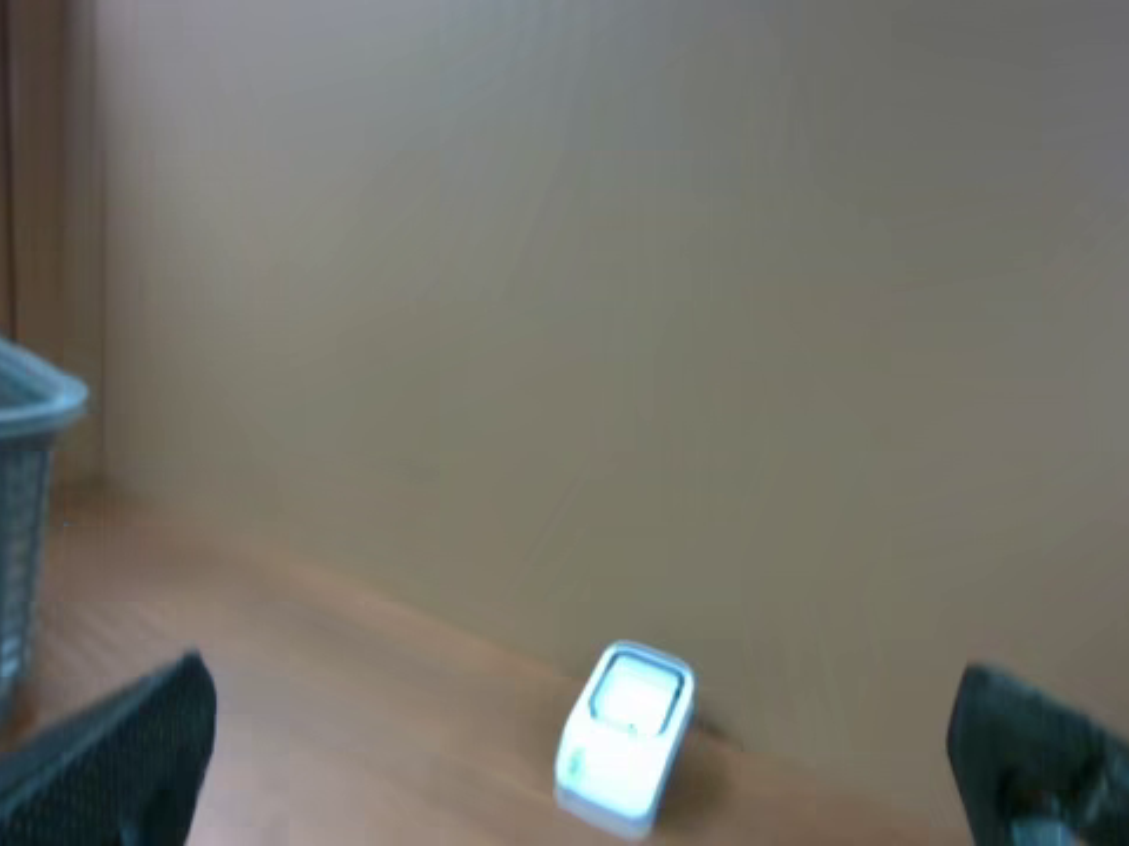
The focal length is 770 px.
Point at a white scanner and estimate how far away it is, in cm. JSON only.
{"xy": [629, 717], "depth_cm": 66.3}
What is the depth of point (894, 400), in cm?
63.1
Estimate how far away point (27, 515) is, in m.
0.576
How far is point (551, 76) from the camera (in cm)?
70.2
